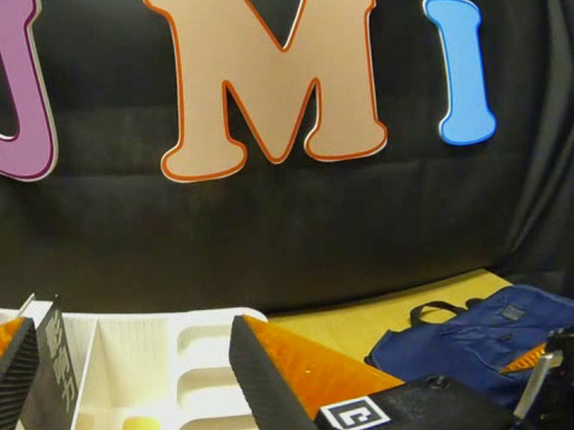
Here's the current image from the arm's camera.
Are the camera and the spot at pixel [368, 256] separated by more than 140 cm? Reply YES or NO. Answer: NO
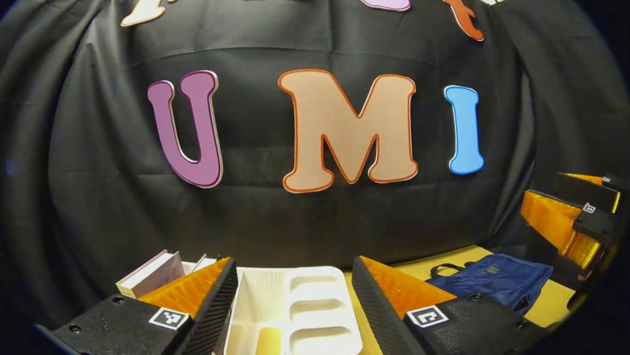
Are the camera and the spot at pixel [458, 158] separated by more than 40 cm? Reply YES or NO. Answer: YES
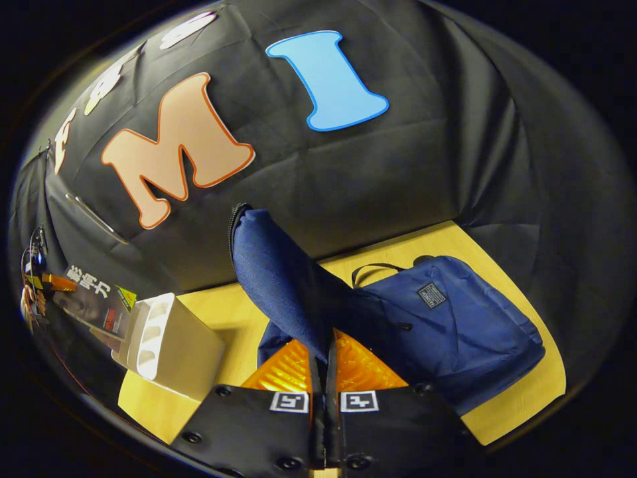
Are the camera and the spot at pixel [259, 140] separated by more than 90 cm? Reply YES or NO. Answer: NO
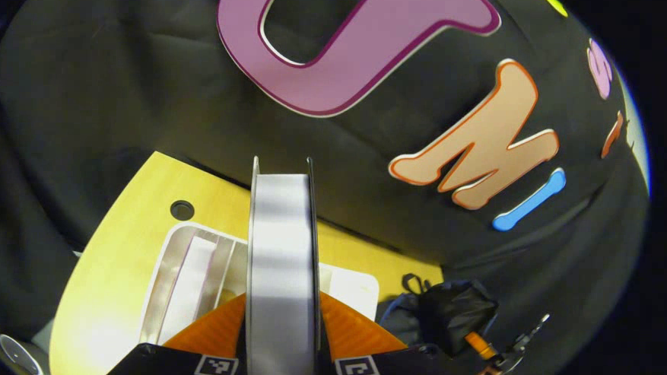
Are the camera and the spot at pixel [188, 61] separated by more than 22 cm? Reply YES or NO. Answer: YES
